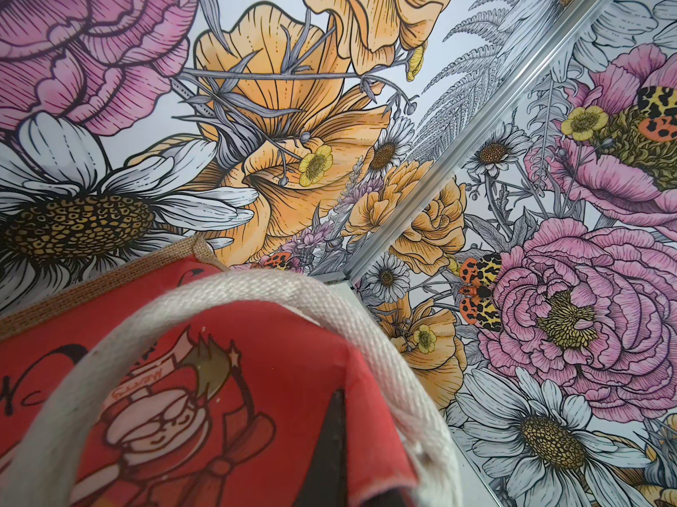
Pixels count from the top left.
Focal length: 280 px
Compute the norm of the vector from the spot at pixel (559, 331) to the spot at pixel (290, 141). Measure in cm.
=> 59.0 centimeters
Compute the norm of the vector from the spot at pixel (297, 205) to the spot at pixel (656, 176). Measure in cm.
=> 59.4 centimeters
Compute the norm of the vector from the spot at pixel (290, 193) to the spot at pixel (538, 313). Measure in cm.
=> 53.0 centimeters
